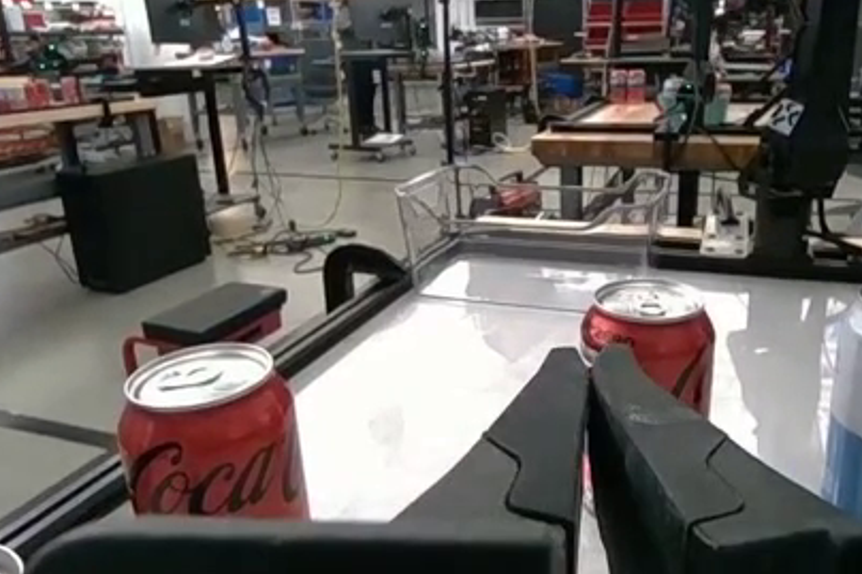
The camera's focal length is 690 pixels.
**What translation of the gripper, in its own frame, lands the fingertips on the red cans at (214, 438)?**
12.6cm left, then 9.2cm down, then 12.0cm forward

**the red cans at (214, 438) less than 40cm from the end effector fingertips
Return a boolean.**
true

